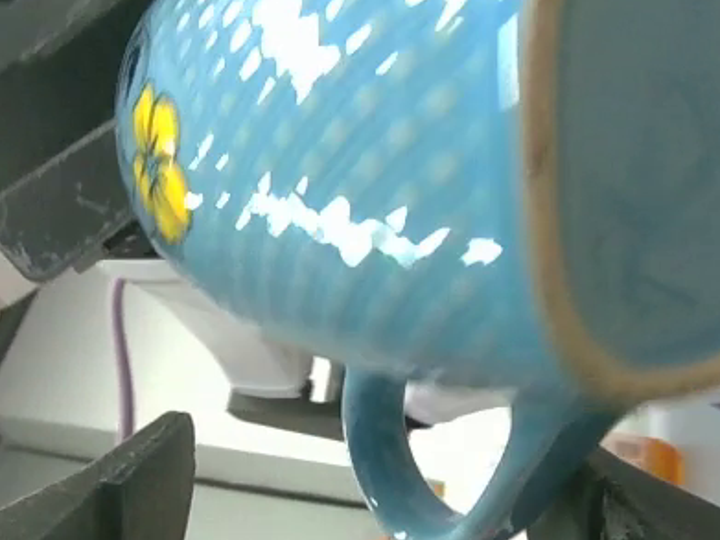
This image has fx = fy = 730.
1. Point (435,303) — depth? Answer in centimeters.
Approximately 7.2cm.
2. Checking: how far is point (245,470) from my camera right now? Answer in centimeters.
266.9cm, roughly.
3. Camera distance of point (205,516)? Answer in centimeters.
Point (205,516) sits about 262.1cm away.
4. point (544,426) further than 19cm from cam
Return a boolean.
False
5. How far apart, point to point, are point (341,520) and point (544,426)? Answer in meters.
The distance is about 2.668m.
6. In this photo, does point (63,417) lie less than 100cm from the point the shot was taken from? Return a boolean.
False
